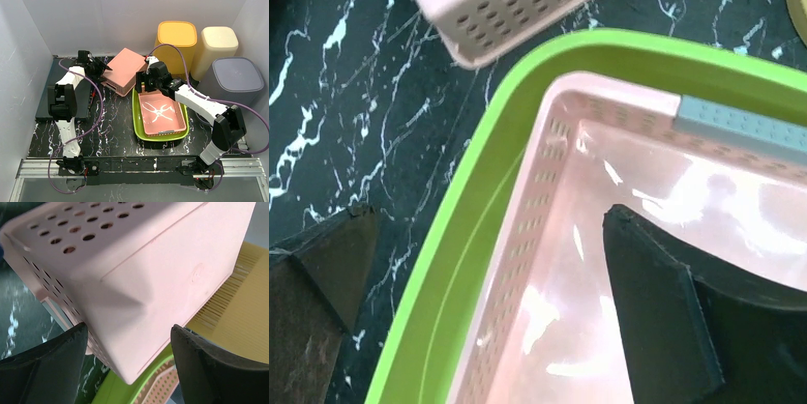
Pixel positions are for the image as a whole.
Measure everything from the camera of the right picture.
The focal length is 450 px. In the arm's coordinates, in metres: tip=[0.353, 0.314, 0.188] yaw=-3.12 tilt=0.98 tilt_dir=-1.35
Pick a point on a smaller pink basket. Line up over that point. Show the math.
Smaller pink basket: pixel (733, 249)
Spot straight below the gripper: (566, 202)
Gap right in the picture: about 0.104 m
Gap up in the picture: about -0.030 m
Picture right, in the arm's axes = (cos(yaw), sin(yaw)) = (cos(-3.12), sin(-3.12)) = (-1.000, -0.022)
Picture up, in the arm's axes = (-sin(yaw), cos(yaw)) = (0.022, -1.000)
Move = gap right * picture right + gap up * picture up = 0.104 * (-1.000, -0.022) + (-0.030) * (0.022, -1.000) = (-0.105, 0.028) m
Target = tip + move = (0.353, 0.314) + (-0.105, 0.028) = (0.248, 0.342) m
Distance to move = sqrt((-0.105)^2 + 0.028^2) = 0.109 m
Lined up before the move (within 0.02 m)? 0.109 >= 0.02, so no
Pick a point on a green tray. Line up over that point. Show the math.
Green tray: pixel (485, 165)
Spot straight below the gripper: (566, 202)
Gap right in the picture: about -0.036 m
Gap up in the picture: about 0.022 m
Picture right, in the arm's axes = (cos(yaw), sin(yaw)) = (cos(-3.12), sin(-3.12)) = (-1.000, -0.022)
Picture up, in the arm's axes = (-sin(yaw), cos(yaw)) = (0.022, -1.000)
Move = gap right * picture right + gap up * picture up = -0.036 * (-1.000, -0.022) + 0.022 * (0.022, -1.000) = (0.036, -0.021) m
Target = tip + move = (0.353, 0.314) + (0.036, -0.021) = (0.389, 0.293) m
Distance to move = sqrt(0.036^2 + (-0.021)^2) = 0.042 m
Lined up before the move (within 0.02 m)? 0.042 >= 0.02, so no
